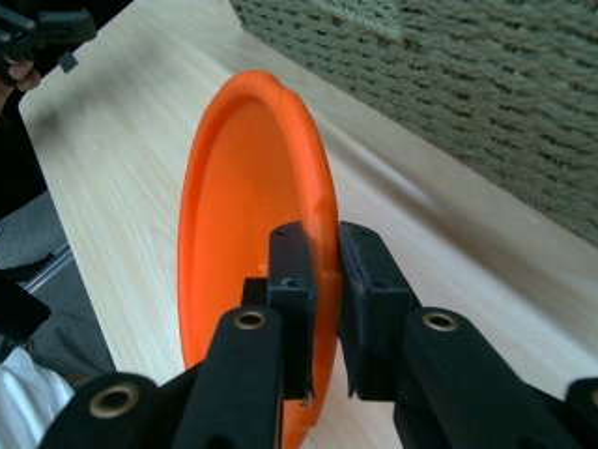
The surface at [204, 169] is farther from the camera than the surface at [370, 367] by 0.15 meters.
In this image, the depth of the plate at [245, 216] is roughly 0.21 meters.
Between the surface at [484, 130] and the surface at [475, 348], the one more in the foreground is the surface at [475, 348].
From the lens, the surface at [8, 318] is about 0.52 meters away.
The extra depth of the surface at [135, 305] over the surface at [559, 343] is 0.10 meters.
The real-world distance between the surface at [204, 169] and the plate at [245, 216] is approximately 0.04 meters.
The Euclidean distance from the surface at [559, 343] to the surface at [475, 348] measures 0.16 meters.
